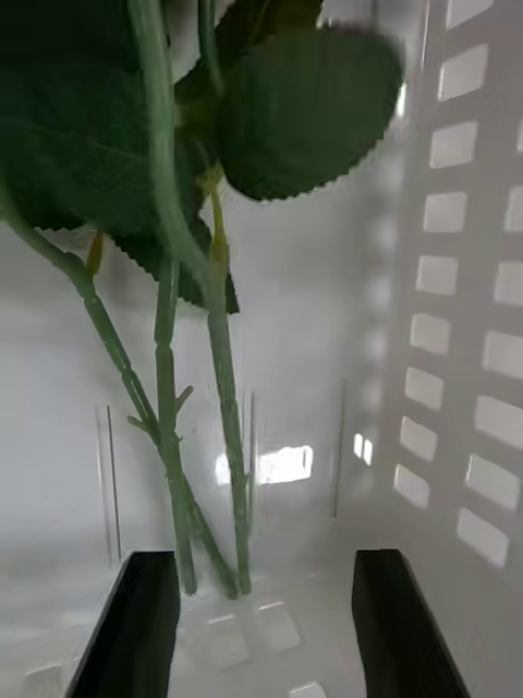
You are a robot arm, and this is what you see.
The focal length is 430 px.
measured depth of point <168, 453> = 177 millimeters.
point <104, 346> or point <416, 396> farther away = Point <416, 396>.
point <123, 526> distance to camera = 181 millimeters.
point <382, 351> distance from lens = 203 millimeters.
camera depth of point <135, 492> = 179 millimeters.
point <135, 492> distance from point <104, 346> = 64 millimeters.
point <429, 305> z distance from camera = 182 millimeters.
